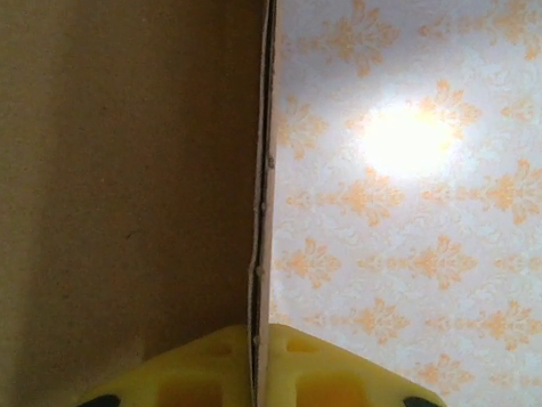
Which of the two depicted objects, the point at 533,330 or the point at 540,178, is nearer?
the point at 540,178

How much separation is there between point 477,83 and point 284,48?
156mm

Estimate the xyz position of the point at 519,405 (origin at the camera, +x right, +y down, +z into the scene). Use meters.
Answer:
(0.261, 0.212, 0.484)

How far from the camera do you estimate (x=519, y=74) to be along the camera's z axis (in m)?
0.34

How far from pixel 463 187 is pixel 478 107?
71mm

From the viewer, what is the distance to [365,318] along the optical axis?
0.47 m

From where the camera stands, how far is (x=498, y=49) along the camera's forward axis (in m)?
0.34

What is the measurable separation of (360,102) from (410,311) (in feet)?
0.73

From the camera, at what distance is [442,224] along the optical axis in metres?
0.41

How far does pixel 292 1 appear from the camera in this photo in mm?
347

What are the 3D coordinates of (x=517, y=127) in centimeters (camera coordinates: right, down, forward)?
(19.7, -6.1, 35.7)

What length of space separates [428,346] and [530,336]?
95mm

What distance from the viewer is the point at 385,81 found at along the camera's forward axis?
0.36m

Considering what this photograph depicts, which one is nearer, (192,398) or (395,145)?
(192,398)

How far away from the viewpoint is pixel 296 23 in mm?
355

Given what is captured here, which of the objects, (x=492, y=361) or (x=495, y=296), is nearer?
(x=495, y=296)

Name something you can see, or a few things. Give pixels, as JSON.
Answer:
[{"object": "cardboard", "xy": [62, 137]}]

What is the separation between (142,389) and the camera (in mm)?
68
